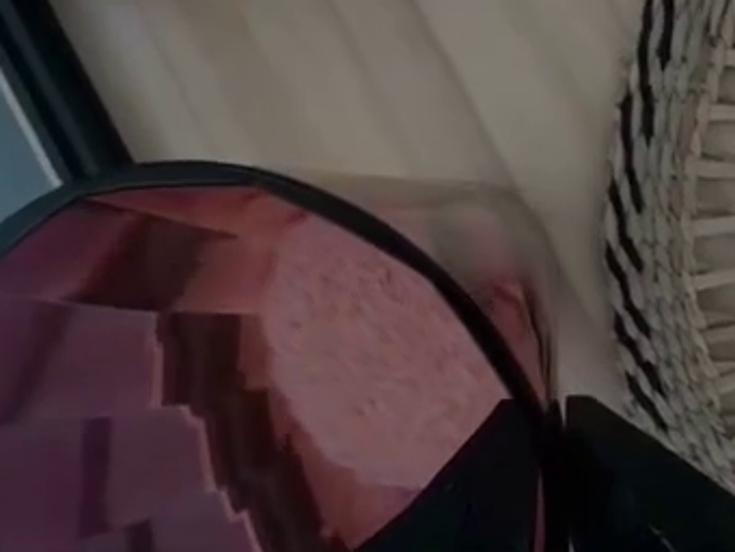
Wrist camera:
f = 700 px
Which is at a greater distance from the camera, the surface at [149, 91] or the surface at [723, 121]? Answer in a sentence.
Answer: Comparing the surface at [149, 91] with the surface at [723, 121], the object at greater depth is the surface at [149, 91].
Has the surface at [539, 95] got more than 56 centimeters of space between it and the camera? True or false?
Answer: False
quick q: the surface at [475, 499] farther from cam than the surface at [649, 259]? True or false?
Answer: False
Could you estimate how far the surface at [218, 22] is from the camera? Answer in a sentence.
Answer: The depth at the surface at [218, 22] is 27.9 centimeters.
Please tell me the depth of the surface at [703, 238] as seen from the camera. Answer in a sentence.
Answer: The camera is separated from the surface at [703, 238] by 20.3 centimeters.
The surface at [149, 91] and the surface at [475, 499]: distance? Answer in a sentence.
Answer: The surface at [149, 91] and the surface at [475, 499] are 26.2 centimeters apart.
